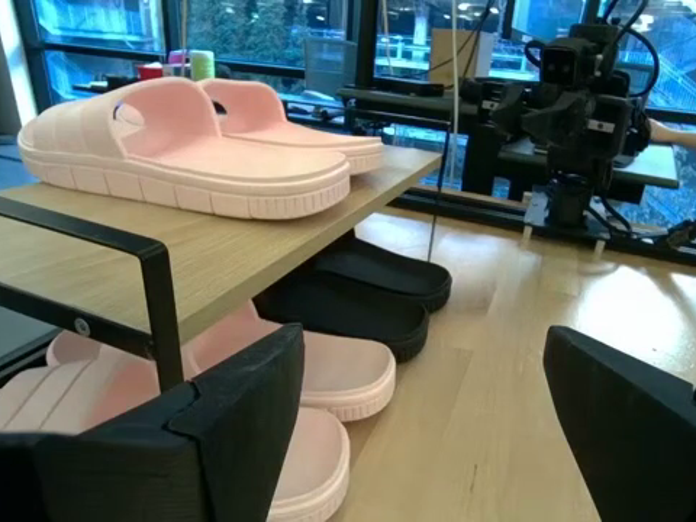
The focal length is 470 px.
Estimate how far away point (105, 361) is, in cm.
36.7
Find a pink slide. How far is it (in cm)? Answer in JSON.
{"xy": [164, 161], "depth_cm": 28.5}
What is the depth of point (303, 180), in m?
0.27
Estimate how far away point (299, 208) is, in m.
0.27
